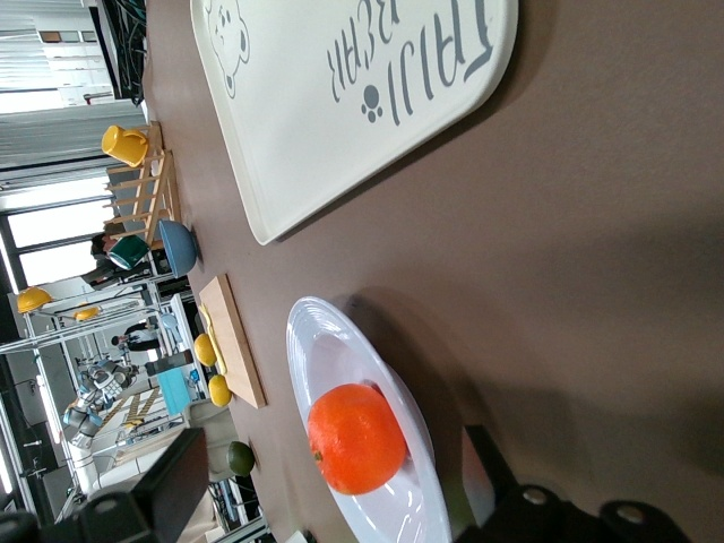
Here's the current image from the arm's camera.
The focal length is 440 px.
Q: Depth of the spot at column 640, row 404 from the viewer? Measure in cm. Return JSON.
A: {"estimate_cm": 15.0}
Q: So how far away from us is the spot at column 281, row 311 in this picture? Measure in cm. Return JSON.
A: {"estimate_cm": 51.4}
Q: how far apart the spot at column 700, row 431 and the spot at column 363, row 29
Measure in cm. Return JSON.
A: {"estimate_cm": 22.3}
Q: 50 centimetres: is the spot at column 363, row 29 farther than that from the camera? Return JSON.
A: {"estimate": false}
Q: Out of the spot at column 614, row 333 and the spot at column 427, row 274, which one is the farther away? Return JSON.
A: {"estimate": "spot at column 427, row 274"}
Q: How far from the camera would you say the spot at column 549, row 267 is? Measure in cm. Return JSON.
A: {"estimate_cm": 16.8}
